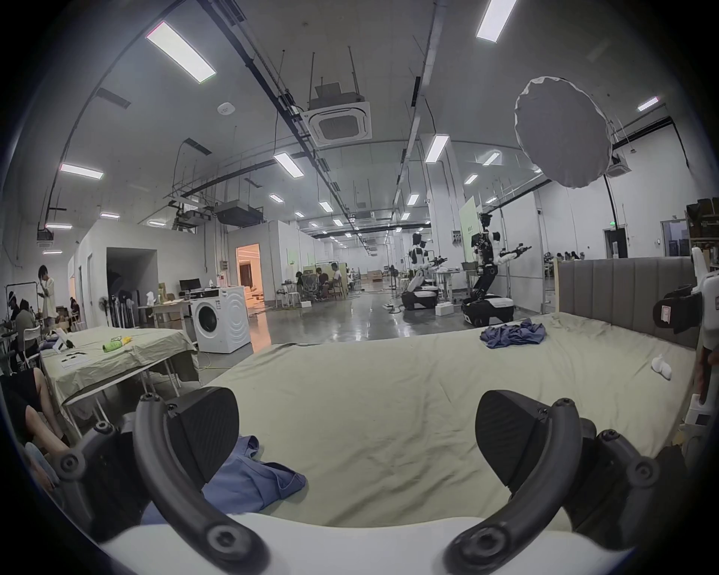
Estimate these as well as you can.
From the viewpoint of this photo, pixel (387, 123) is 4.83 meters away.
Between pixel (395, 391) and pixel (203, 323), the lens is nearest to pixel (395, 391).
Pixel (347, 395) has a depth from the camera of 0.60 meters.
